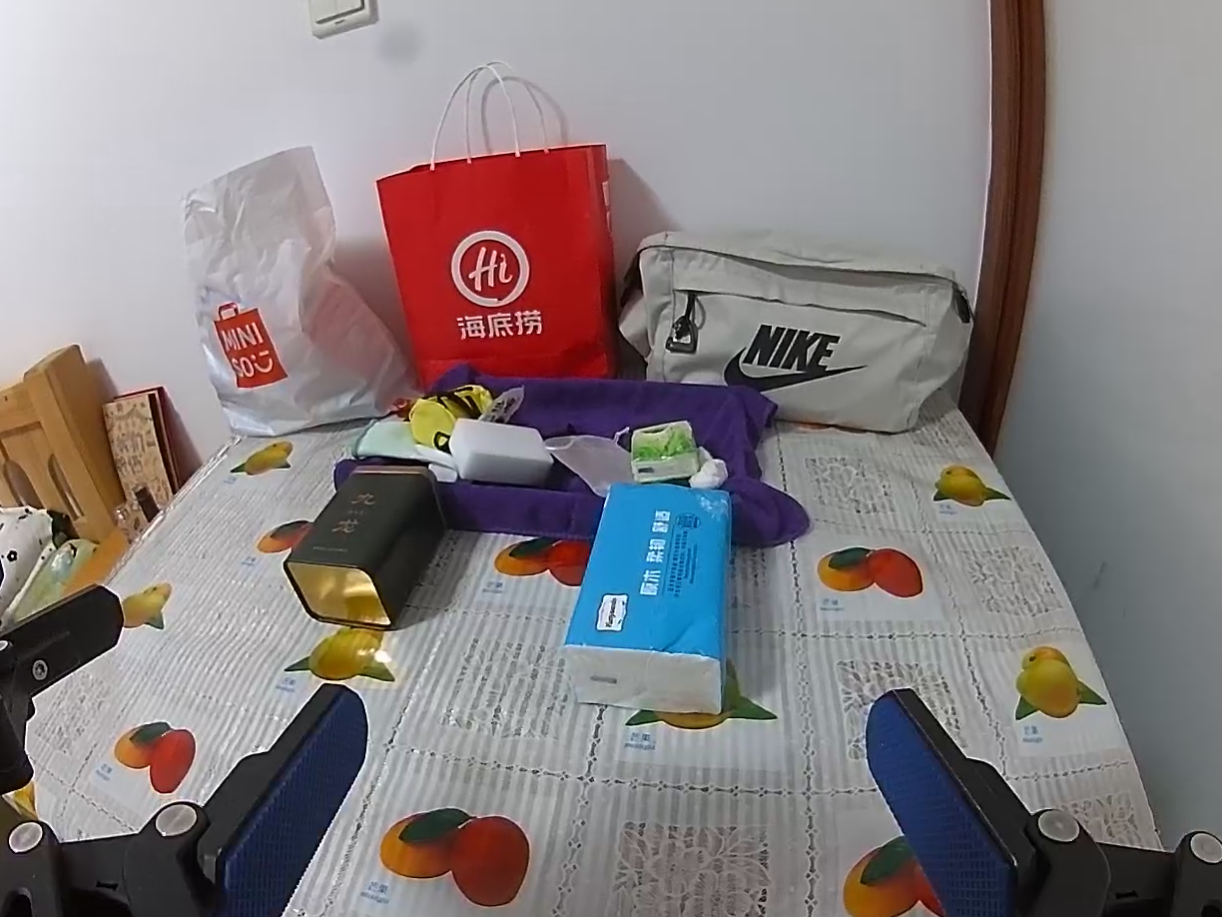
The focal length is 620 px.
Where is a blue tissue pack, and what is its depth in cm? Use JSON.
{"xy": [646, 638], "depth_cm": 33.1}
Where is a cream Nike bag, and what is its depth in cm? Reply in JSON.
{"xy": [841, 336], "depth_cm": 56.3}
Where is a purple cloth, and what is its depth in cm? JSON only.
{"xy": [730, 418], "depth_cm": 57.0}
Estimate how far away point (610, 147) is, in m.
0.621
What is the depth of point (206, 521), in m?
0.541
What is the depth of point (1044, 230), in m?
0.546
